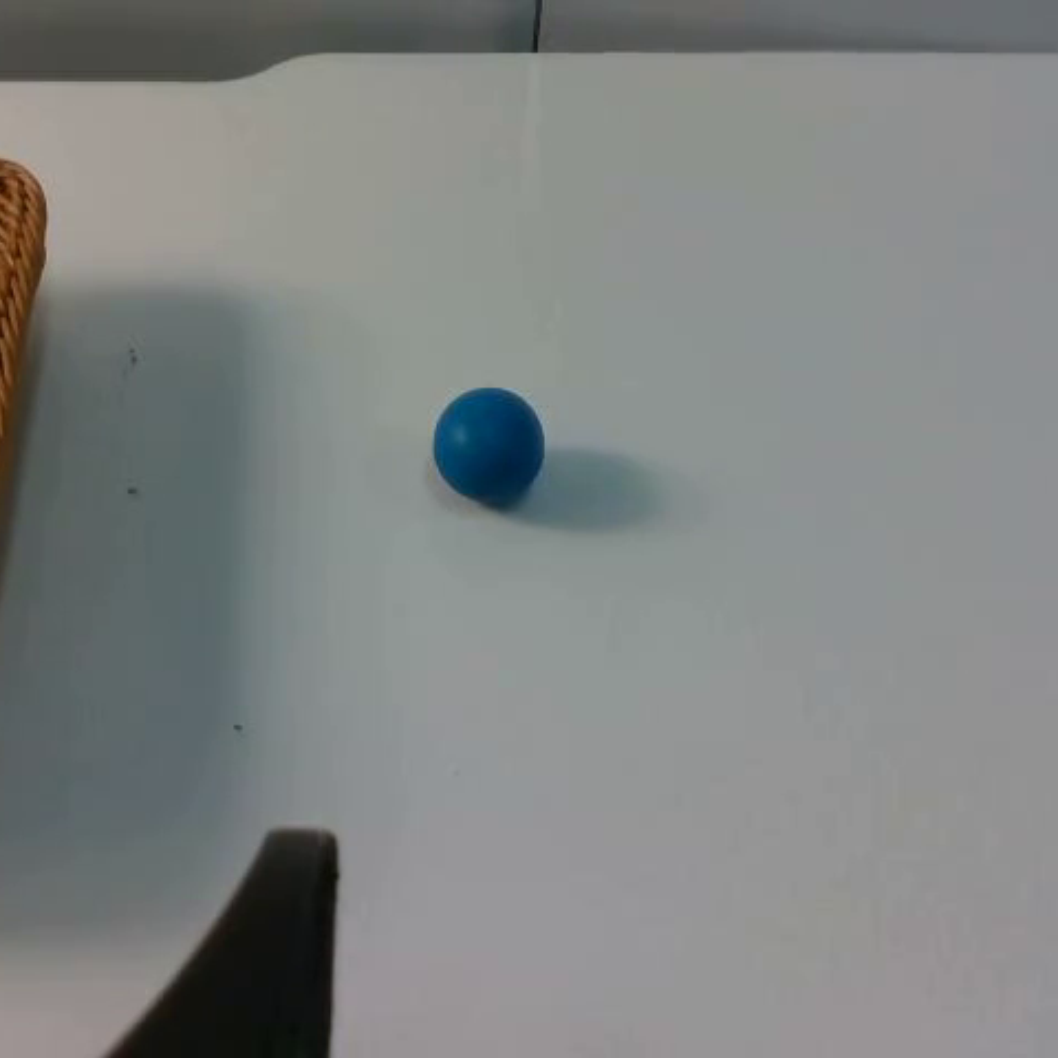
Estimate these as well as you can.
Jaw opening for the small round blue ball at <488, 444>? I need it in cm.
4.4 cm
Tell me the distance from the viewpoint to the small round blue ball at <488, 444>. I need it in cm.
49.2 cm
